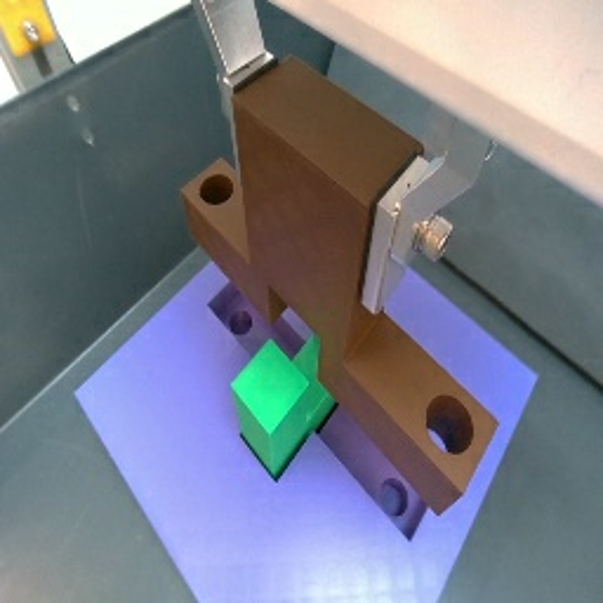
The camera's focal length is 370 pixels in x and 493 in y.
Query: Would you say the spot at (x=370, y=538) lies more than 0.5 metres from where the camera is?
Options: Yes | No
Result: No
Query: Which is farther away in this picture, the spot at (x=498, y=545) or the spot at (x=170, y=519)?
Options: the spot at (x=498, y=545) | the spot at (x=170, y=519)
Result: the spot at (x=498, y=545)
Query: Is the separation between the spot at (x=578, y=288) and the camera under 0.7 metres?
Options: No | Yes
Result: Yes
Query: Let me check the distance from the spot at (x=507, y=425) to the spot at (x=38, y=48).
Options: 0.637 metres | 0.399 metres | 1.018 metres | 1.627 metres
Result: 0.399 metres
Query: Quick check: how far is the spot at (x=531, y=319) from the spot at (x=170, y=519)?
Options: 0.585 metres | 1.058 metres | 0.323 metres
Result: 0.323 metres
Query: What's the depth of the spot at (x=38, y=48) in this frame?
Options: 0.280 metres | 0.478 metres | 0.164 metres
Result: 0.280 metres
